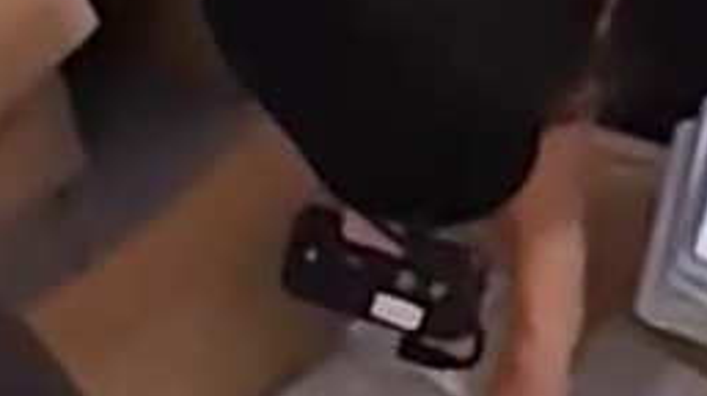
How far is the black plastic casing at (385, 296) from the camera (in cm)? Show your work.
Edge pixels: (281, 262), (486, 330)
Physical size: about 11.0 cm
Size in the image = sqrt((486 - 281)^2 + (330 - 262)^2) = 216 px
Focal length: about 1960 px
Distance from the camera = focal length * physical size / size in the image = 1960 * 11.0 / 216 = 99.8 cm
